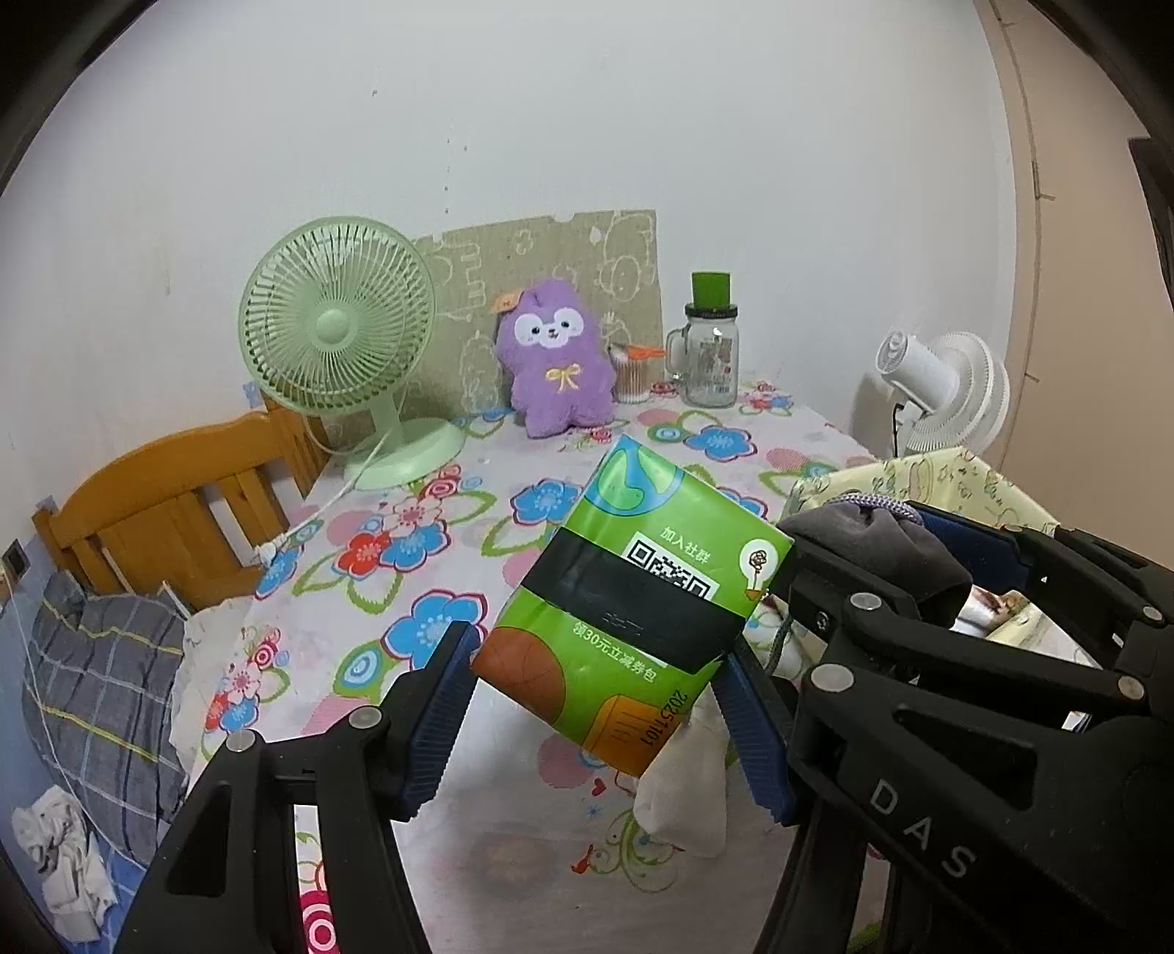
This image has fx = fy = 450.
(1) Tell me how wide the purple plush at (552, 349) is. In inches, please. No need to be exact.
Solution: Somewhere near 5 inches.
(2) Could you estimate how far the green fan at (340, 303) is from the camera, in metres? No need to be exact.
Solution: I'd say 0.35 metres.
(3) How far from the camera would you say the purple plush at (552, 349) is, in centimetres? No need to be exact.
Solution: The purple plush at (552, 349) sits about 54 centimetres away.
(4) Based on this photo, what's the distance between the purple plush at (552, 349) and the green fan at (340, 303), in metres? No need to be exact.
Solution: Roughly 0.27 metres in a straight line.
